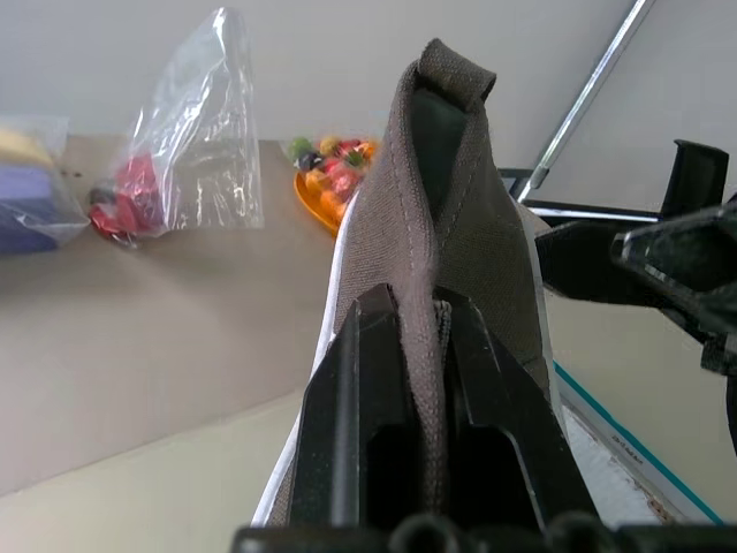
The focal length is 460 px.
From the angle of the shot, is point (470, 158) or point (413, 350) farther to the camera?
point (470, 158)

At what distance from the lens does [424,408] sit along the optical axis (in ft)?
0.20

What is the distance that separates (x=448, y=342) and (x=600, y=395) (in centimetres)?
44.2

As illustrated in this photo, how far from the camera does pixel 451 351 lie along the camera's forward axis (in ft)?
0.22

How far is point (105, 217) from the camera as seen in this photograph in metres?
0.38

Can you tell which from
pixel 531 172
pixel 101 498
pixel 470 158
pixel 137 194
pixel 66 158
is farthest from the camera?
pixel 531 172

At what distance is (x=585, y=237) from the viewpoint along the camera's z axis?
163 millimetres

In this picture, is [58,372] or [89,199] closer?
[58,372]

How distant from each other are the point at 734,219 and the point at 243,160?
0.32 metres

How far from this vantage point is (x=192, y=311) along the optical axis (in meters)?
0.36

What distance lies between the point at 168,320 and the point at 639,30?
106.4 cm

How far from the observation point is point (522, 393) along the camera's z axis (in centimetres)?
6.2

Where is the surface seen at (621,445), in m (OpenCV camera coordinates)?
(0.211, 0.139, 0.372)

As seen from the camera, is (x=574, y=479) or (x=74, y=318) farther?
(x=74, y=318)

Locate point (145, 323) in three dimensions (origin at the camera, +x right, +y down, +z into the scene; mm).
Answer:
(-165, 34, 335)

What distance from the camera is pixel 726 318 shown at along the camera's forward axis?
0.362 feet

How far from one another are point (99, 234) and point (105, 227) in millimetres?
12

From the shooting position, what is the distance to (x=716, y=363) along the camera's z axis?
13.7cm

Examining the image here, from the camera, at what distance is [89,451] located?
254 millimetres

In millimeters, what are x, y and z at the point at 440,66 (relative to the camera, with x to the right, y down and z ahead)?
(16, -46, 99)

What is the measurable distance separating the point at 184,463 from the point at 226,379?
0.219 ft

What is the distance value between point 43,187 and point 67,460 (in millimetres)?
208

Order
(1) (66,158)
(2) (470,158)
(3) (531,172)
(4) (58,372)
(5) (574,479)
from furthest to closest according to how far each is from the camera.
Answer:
(3) (531,172)
(1) (66,158)
(4) (58,372)
(2) (470,158)
(5) (574,479)
